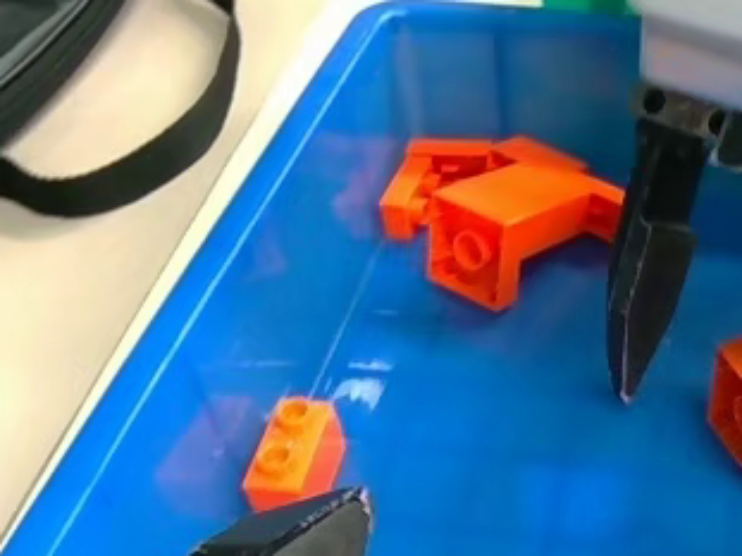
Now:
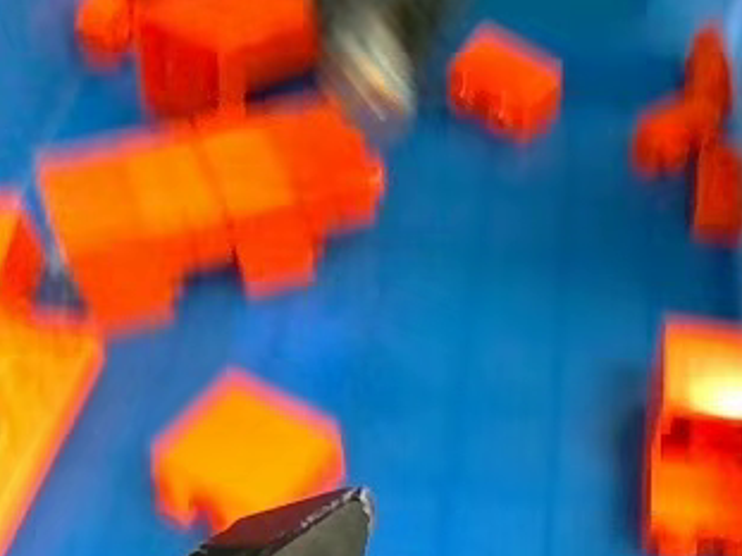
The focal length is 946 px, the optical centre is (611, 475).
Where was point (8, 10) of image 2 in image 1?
[331, 204]
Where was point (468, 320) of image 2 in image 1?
[735, 484]
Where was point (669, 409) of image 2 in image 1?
out of view
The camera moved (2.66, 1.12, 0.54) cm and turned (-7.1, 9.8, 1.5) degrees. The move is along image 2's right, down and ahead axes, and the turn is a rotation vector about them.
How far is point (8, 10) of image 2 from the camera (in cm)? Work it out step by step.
Same point in image 1: (331, 204)
Lens distortion: too large to triangulate
Estimated depth: about 24.0 cm
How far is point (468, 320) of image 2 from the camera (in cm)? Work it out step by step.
Same point in image 1: (735, 484)
Lens distortion: small
Without the rotation = (735, 484) rotated by (7.1, -9.8, -1.5) degrees = (571, 365)
Shift in x = 571 - 468 = 103 px
Pixels from centre = 571 - 611 = -40 px
Depth = (focal length * move right - pixels from centre * move ahead) / shift = (946 * 2.66 - (-40) * 0.54) / 103 = (2516.36 - (-21.6)) / 103 = 2537.96 / 103 = 24.6 cm
